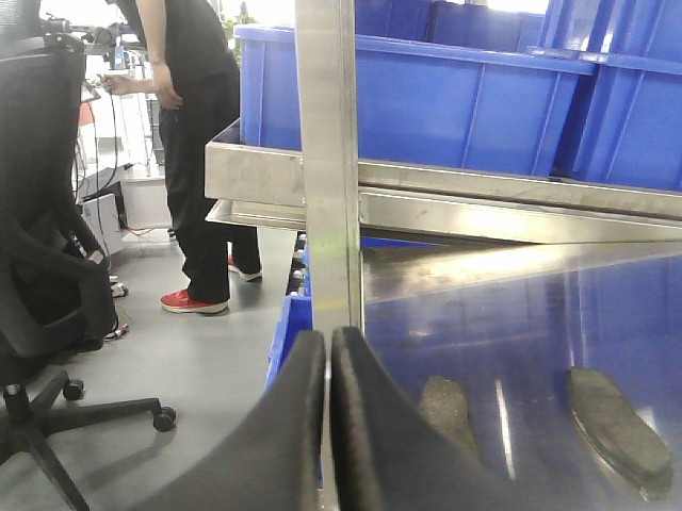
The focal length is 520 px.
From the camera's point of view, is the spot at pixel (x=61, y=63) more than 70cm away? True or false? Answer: True
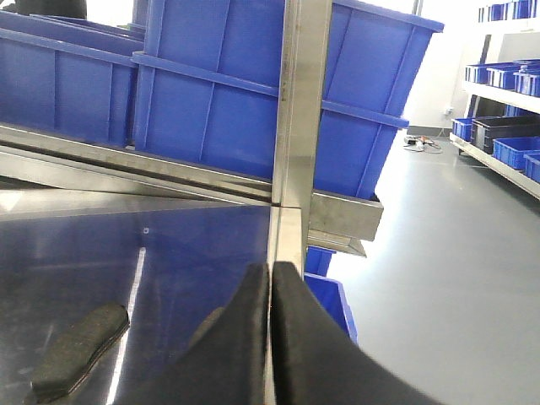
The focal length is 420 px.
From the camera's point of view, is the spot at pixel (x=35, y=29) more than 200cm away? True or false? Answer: False
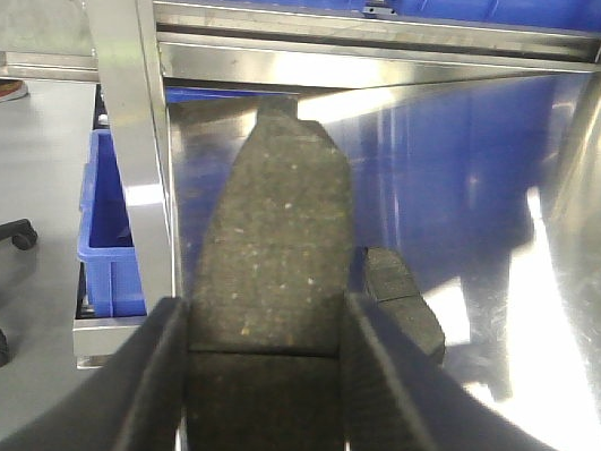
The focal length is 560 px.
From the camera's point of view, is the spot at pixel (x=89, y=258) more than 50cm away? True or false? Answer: True
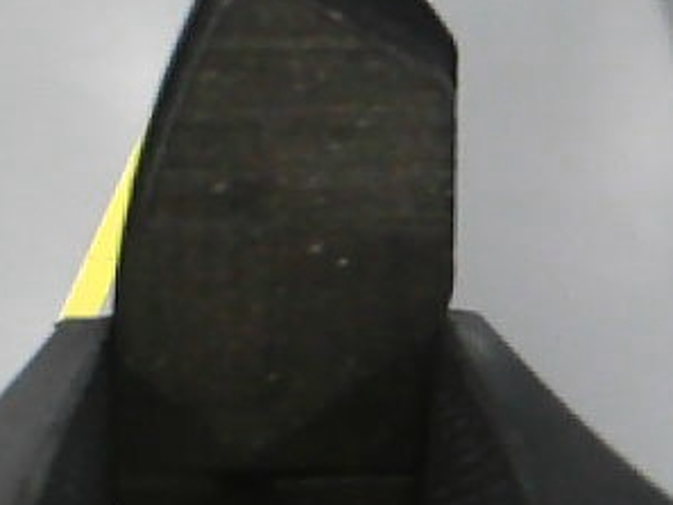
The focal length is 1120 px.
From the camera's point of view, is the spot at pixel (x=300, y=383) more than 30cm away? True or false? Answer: False
